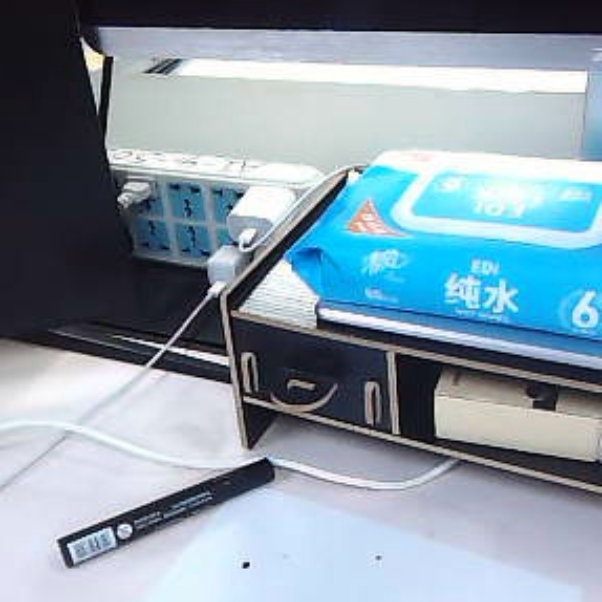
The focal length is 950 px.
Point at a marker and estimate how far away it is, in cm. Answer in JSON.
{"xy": [118, 531], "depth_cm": 56.3}
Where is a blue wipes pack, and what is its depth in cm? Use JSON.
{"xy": [542, 244], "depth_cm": 48.7}
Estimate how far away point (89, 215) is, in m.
0.649
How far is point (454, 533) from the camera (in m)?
0.549
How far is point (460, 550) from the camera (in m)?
0.537
